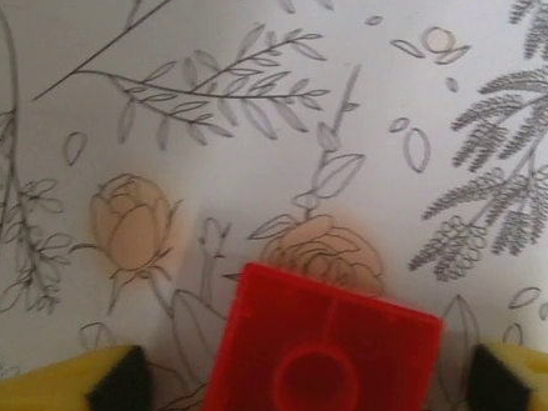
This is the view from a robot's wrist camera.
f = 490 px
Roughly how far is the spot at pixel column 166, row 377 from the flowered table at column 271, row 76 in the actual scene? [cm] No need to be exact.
6 cm

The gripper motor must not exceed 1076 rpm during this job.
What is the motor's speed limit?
The motor's speed limit is 1076 rpm.

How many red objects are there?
Just one.

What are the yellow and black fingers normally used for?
They are used for gripping and picking up objects.

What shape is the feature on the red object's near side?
It is round.

